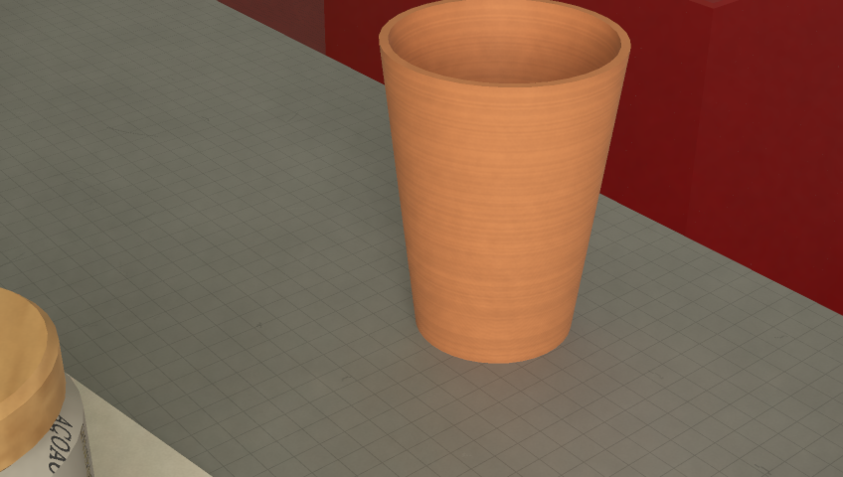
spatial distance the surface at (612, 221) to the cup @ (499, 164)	14.8 centimeters.
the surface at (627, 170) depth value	153.9 centimeters.
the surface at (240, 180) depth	55.7 centimeters.
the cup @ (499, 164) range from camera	39.0 centimeters.
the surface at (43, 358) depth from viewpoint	25.6 centimeters.
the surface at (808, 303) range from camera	47.3 centimeters.
